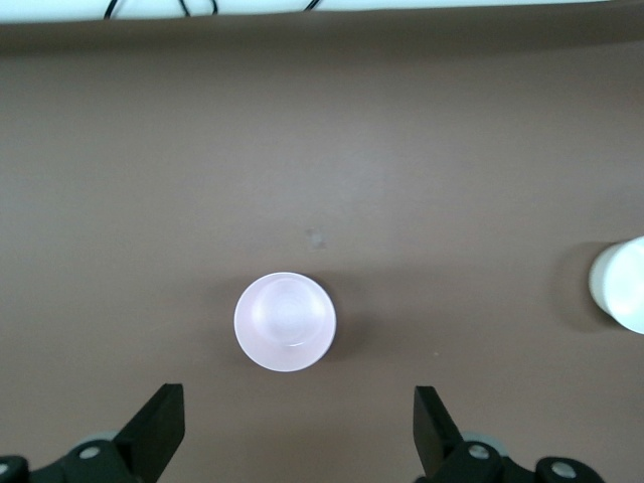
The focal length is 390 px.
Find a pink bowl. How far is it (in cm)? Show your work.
Position in the image: (285, 321)
Edge pixels: (233, 322), (336, 322)
Span in the image = 336 - 233 = 103 px
Actual span: about 12.5 cm
Depth = focal length * actual span / span in the image = 390 * 12.5 / 103 = 47.3 cm
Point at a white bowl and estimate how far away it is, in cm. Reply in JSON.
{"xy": [622, 285], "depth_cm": 46.8}
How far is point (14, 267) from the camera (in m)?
0.50
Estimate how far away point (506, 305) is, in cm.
50.0
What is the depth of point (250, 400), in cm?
51.3
